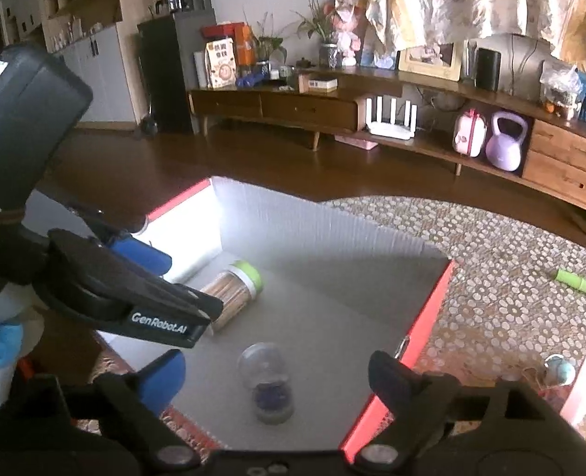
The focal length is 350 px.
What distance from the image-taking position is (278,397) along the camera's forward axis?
0.249 m

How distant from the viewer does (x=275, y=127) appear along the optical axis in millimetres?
2267

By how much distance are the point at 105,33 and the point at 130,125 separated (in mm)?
881

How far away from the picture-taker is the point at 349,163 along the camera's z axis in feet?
5.868

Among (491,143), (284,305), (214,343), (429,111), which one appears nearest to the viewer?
(214,343)

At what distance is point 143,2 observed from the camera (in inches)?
81.86

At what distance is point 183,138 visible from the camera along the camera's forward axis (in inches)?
90.75

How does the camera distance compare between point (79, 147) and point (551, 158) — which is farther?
point (79, 147)

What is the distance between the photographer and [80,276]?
10.7 centimetres

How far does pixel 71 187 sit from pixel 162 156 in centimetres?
66.3

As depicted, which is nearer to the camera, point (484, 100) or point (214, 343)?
point (214, 343)

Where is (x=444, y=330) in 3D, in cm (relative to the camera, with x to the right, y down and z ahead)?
(15.9, 9.2, 32.7)

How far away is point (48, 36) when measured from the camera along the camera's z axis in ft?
8.808

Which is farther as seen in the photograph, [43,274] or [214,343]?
[214,343]

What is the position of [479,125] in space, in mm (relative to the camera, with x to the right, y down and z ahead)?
(841, -526, 1342)

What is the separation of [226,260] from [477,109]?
150.8 centimetres

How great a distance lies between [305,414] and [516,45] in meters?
1.848

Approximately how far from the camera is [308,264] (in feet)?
1.202

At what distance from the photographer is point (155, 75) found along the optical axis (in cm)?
215.7

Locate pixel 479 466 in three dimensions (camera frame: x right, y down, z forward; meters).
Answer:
(0.034, 0.040, 0.045)

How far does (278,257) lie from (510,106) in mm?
1413

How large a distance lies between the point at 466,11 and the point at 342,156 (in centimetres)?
104.6

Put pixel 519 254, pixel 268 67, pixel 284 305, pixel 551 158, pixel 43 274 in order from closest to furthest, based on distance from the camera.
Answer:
pixel 43 274
pixel 284 305
pixel 519 254
pixel 551 158
pixel 268 67
